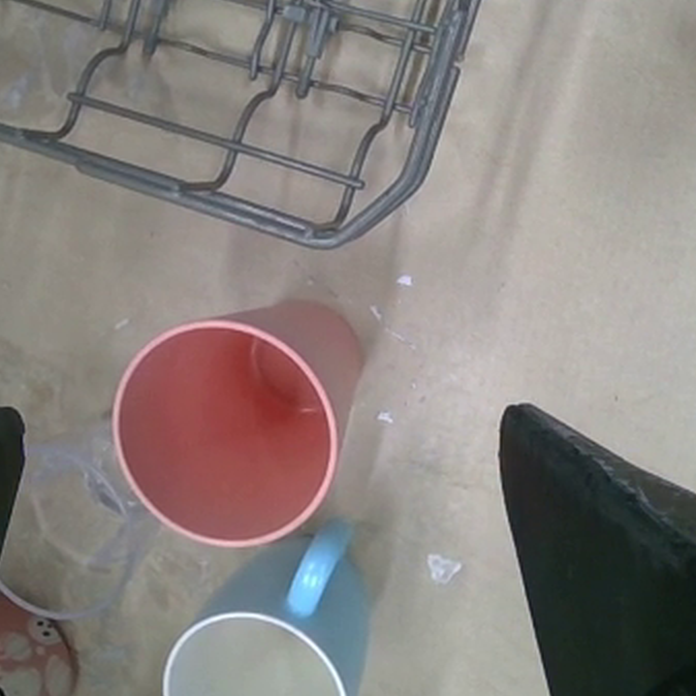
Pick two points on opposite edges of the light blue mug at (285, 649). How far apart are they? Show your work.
Physical size ≈ 8.4 cm
Edges: (174, 649), (364, 649)
Size in the image = 364 − 174 = 190 px
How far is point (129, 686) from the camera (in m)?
0.475
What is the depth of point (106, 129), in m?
0.428
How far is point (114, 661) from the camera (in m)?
0.475
